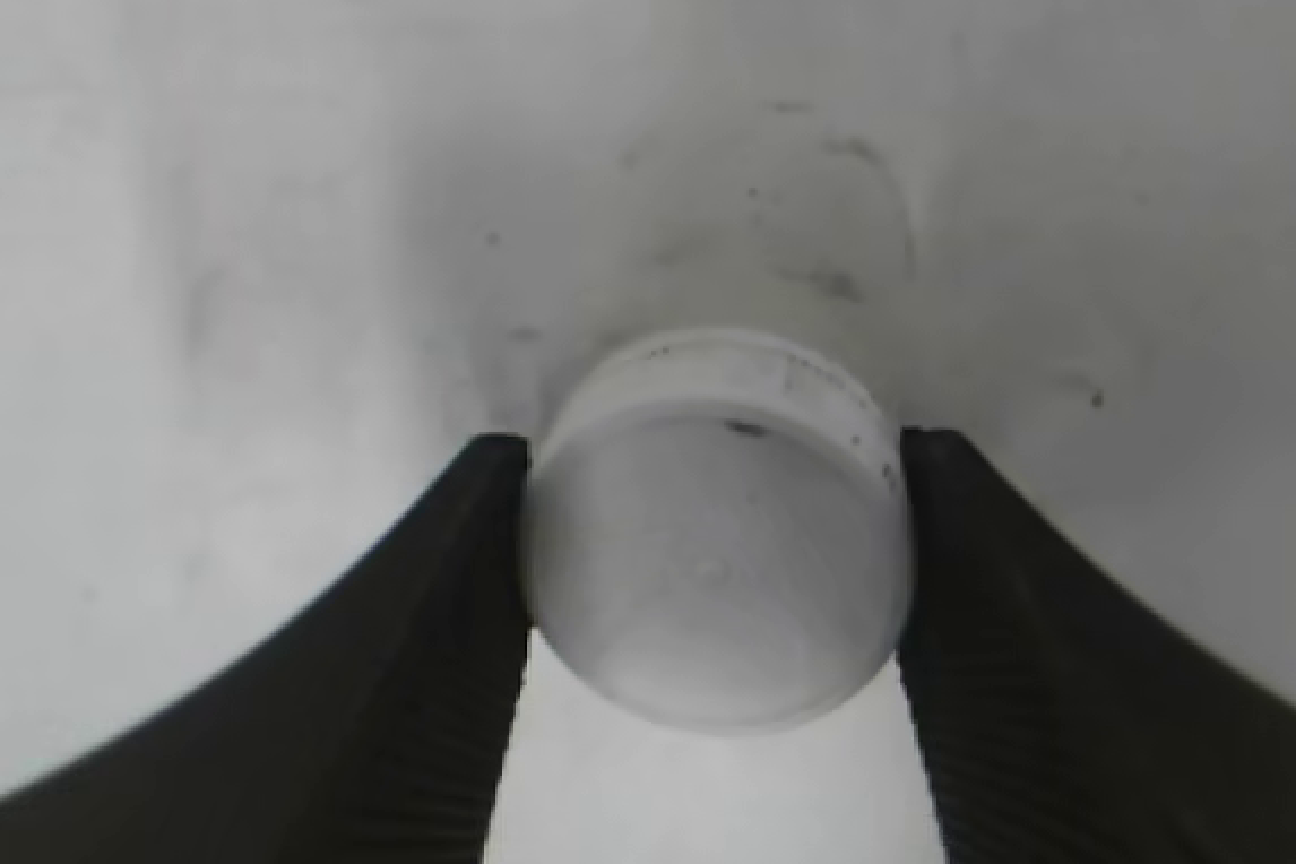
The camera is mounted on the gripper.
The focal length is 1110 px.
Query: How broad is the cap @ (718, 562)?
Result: 3.6 centimetres.
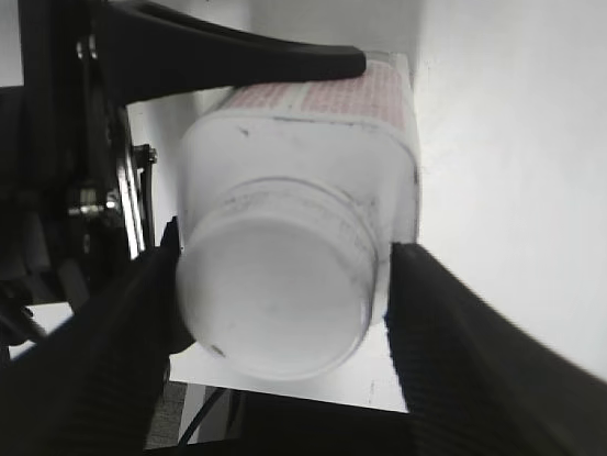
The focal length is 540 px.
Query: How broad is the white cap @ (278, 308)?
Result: 3.5 centimetres.
